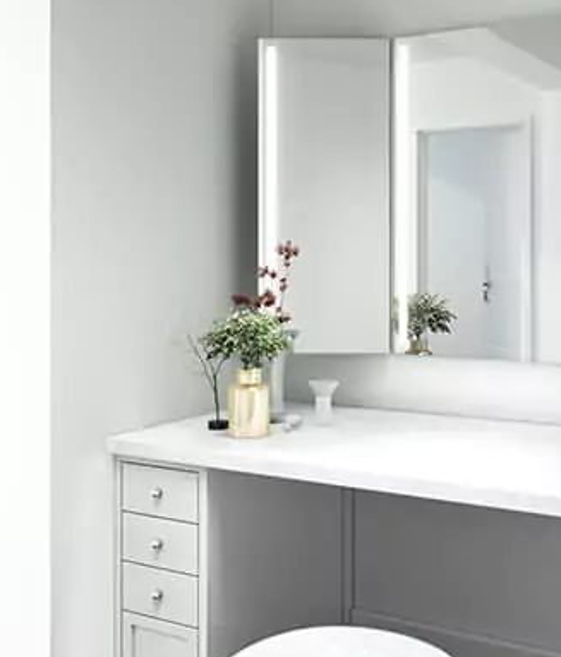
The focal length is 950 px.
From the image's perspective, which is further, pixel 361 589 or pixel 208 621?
pixel 361 589

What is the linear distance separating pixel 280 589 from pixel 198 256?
963 millimetres

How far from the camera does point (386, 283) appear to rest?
2687 mm

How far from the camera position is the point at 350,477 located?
79.9 inches

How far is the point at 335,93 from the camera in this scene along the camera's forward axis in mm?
2711

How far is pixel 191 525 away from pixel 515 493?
34.3 inches

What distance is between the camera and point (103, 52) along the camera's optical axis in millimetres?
2425

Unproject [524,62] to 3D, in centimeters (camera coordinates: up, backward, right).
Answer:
(70, -244, 64)

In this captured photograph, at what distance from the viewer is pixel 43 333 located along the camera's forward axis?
2321 mm

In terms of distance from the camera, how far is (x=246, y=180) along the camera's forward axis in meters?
2.94

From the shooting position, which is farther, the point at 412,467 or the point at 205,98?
the point at 205,98

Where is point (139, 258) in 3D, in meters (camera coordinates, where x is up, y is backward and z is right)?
(0.19, -2.56, -0.37)

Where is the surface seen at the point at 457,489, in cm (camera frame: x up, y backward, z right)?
(-33, -189, 36)

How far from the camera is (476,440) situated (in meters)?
2.36

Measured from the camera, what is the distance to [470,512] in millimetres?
2670

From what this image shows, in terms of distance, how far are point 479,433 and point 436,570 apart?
523 millimetres

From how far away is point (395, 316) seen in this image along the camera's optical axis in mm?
2681

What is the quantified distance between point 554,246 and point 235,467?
3.27ft

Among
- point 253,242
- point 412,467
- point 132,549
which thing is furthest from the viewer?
point 253,242

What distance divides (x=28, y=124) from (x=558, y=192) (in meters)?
1.33

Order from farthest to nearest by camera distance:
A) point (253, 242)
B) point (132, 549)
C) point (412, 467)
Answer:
point (253, 242)
point (132, 549)
point (412, 467)

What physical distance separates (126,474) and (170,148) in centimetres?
89
